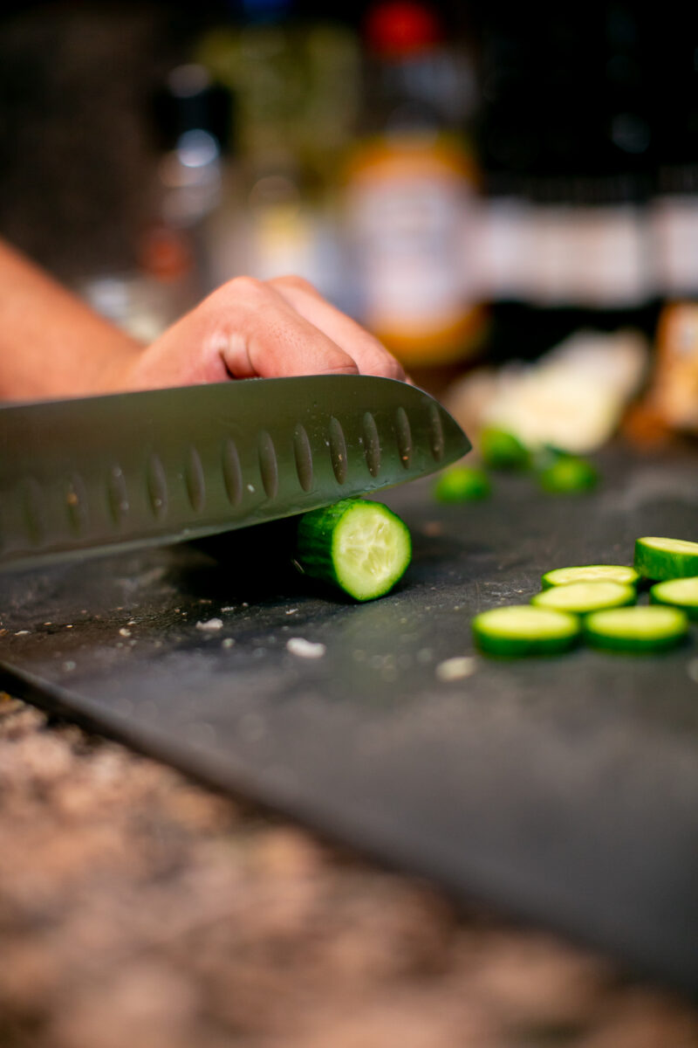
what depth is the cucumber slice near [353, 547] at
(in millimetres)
463 mm

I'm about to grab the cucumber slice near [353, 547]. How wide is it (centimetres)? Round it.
3 cm

